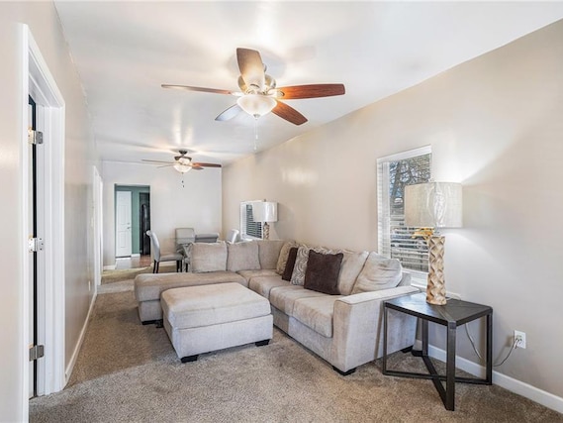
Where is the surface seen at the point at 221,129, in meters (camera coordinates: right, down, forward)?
(-0.89, -1.22, 4.77)

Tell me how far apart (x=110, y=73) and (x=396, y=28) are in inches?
98.0

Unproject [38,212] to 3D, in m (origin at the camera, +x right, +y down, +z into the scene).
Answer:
(-1.62, 0.01, 2.19)

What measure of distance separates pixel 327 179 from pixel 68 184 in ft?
9.58

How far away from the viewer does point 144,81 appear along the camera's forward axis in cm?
312

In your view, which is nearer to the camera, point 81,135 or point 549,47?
point 549,47

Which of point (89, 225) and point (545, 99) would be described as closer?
point (545, 99)

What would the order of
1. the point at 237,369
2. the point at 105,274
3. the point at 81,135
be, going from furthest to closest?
the point at 105,274 > the point at 81,135 > the point at 237,369

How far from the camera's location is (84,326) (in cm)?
347

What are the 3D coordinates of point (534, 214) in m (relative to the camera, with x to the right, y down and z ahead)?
(1.78, 0.02, 2.14)

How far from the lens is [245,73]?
88.0 inches

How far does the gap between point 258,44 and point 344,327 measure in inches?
88.7

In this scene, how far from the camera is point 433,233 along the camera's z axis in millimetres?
2675

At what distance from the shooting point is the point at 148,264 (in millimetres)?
8014

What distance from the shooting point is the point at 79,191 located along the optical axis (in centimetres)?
320

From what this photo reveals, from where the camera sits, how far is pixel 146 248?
9.58m

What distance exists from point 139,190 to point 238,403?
8606 millimetres

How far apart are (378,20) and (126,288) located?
5.39m

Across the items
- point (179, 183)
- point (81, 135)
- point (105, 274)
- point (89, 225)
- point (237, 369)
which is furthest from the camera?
point (179, 183)

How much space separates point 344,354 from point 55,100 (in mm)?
2729

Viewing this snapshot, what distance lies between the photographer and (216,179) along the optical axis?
28.6 feet

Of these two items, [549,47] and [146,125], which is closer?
[549,47]

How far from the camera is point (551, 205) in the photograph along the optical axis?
81.1 inches
